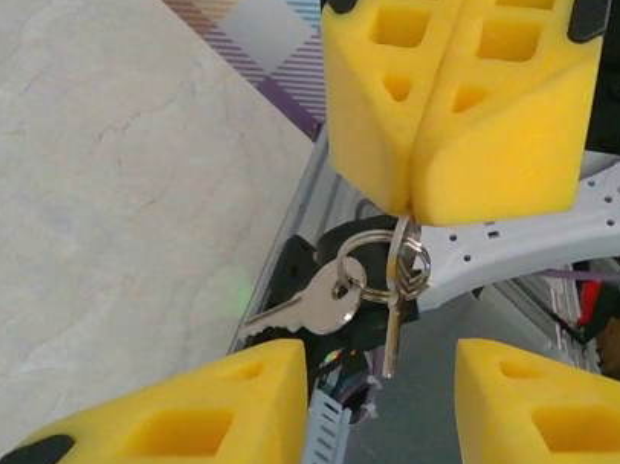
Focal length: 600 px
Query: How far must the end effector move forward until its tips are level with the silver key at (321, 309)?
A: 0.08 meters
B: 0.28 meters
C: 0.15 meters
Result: B
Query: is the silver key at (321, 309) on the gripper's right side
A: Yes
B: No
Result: B
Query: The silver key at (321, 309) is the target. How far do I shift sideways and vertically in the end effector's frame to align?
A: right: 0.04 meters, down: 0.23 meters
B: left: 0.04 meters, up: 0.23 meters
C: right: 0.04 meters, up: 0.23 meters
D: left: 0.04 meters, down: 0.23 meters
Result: D
